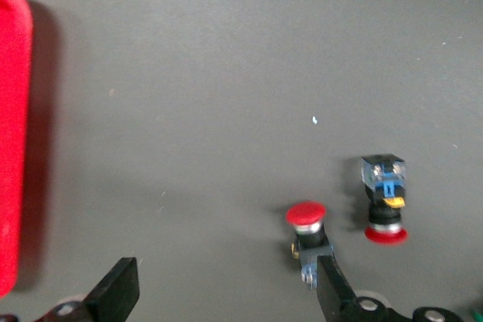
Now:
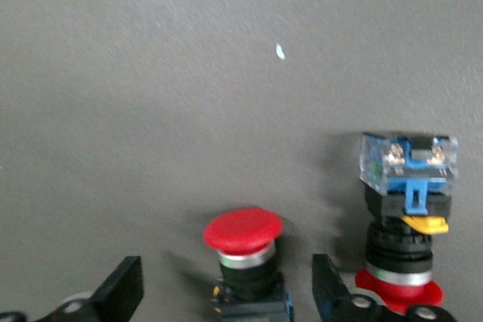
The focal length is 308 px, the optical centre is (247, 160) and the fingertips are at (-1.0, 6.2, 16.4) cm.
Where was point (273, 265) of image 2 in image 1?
[322, 229]
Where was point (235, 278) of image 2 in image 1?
[304, 237]
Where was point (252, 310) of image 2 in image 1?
[314, 251]
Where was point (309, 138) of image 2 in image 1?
[333, 162]
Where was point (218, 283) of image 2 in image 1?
[294, 241]
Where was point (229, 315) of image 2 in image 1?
[303, 254]
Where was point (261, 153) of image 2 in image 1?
[309, 173]
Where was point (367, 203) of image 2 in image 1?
[367, 193]
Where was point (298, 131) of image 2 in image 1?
[327, 159]
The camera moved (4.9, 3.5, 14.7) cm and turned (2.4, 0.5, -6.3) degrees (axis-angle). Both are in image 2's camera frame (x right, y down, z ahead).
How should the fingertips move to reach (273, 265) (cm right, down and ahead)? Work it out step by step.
Match in image 1: (322, 229)
Lens distortion: small
With the camera's turn undone = (322, 229) rotated by (-2.4, -0.5, 6.3) degrees = (311, 250)
Disparity in x = 311 - 273 = 38 px
Pixels from centre = 311 - 247 = 64 px
Depth = (focal length * move right - pixels from centre * move ahead) / disparity = (308 * 4.9 - 64 * 14.7) / 38 = (1509.2 - 940.8) / 38 = 568.4 / 38 = 15.0 cm
Right of the camera = (x - centre x) * depth / focal length = (273 - 247) * 15.0 / 308 = 1.3 cm
Down from the camera = (y - centre y) * depth / focal length = (265 - 160) * 15.0 / 308 = 5.1 cm
From the fingertips = (right, down, depth) - fingertips = (1.3, 5.1, 15.0) - (-1.0, 6.2, 16.4) = (2.3, -1.1, -1.4) cm
Is that point where the fingertips would close? maybe
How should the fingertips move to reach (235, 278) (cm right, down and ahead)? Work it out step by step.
Match in image 1: (304, 237)
Lens distortion: small
With the camera's turn undone = (304, 237) rotated by (-2.4, -0.5, 6.3) degrees = (292, 256)
Disparity in x = 292 - 235 = 57 px
Pixels from centre = 292 - 247 = 45 px
Depth = (focal length * move right - pixels from centre * move ahead) / disparity = (308 * 4.9 - 45 * 14.7) / 57 = (1509.2 - 661.5) / 57 = 847.7 / 57 = 14.9 cm
Right of the camera = (x - centre x) * depth / focal length = (235 - 247) * 14.9 / 308 = -0.6 cm
Down from the camera = (y - centre y) * depth / focal length = (278 - 160) * 14.9 / 308 = 5.7 cm
From the fingertips = (right, down, depth) - fingertips = (-0.6, 5.7, 14.9) - (-1.0, 6.2, 16.4) = (0.4, -0.5, -1.5) cm
Is that point where the fingertips would close? yes
